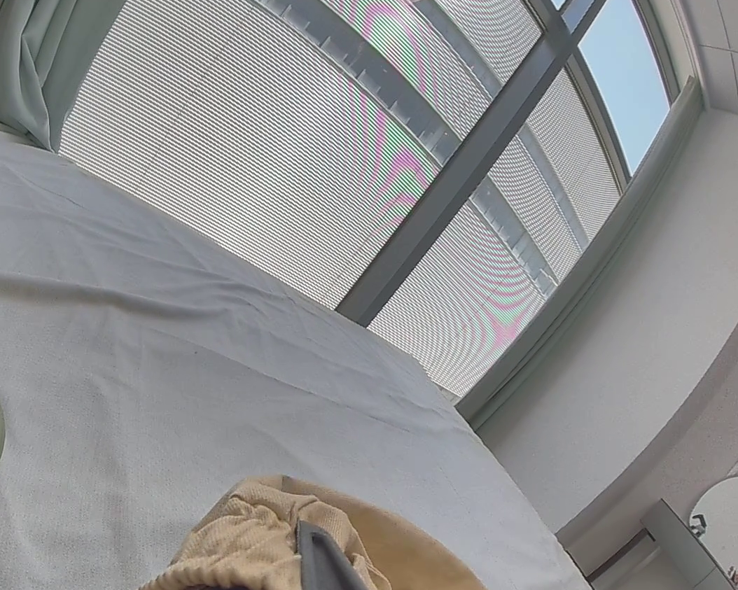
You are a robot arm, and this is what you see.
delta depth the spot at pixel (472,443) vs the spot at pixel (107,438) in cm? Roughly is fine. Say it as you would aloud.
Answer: ninety centimetres
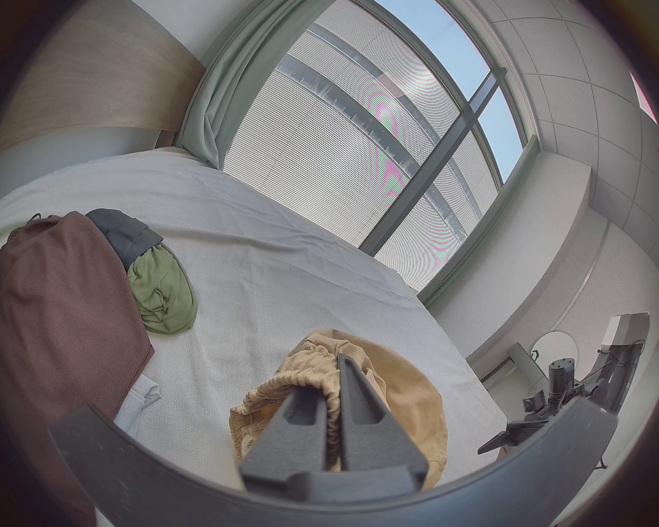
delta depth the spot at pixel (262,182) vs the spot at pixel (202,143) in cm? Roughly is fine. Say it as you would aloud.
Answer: thirty-six centimetres
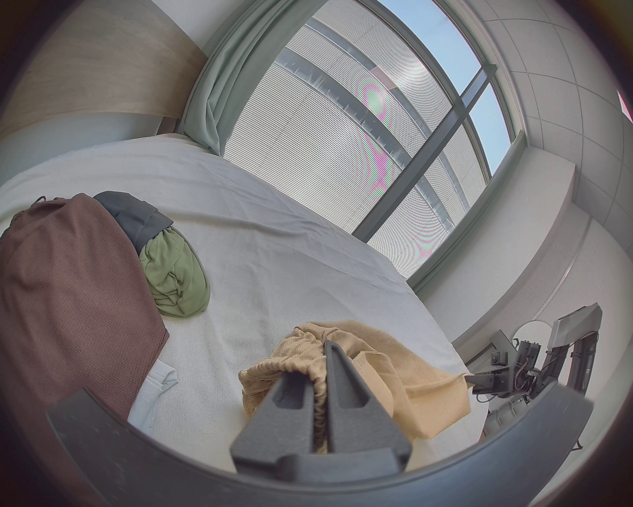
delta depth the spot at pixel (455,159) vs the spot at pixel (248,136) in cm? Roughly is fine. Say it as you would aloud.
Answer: thirty-three centimetres
